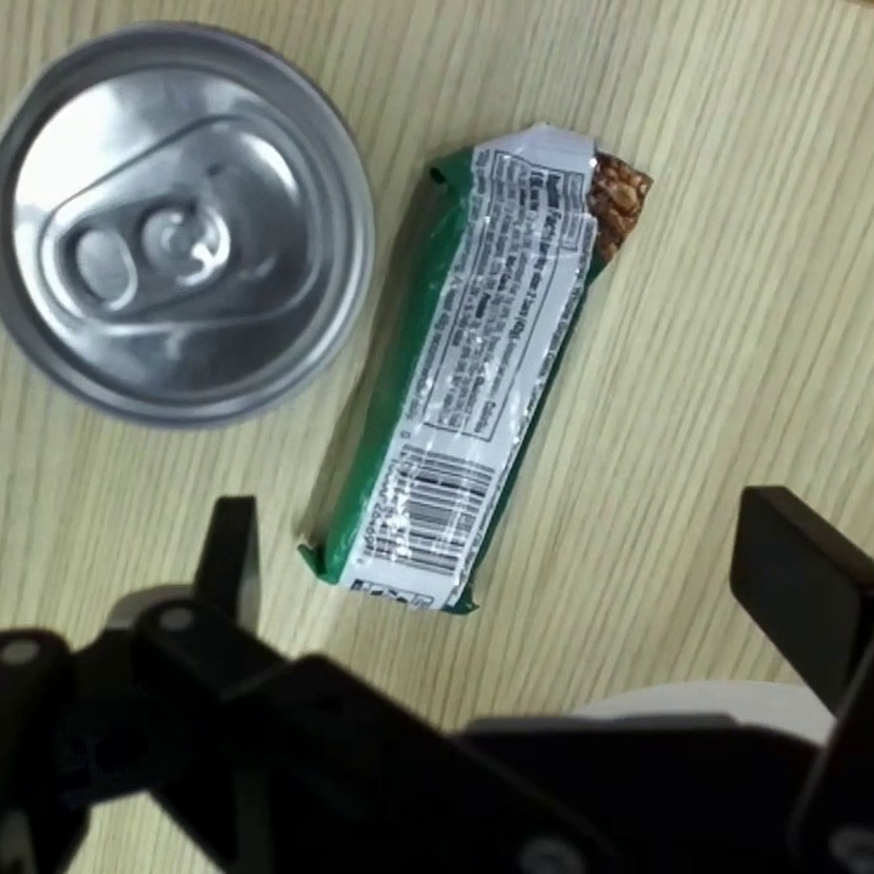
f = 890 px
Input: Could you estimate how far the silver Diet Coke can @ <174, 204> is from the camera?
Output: It's roughly 12 centimeters from the lens.
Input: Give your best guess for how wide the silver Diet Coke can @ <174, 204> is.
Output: It's about 5 centimeters across.
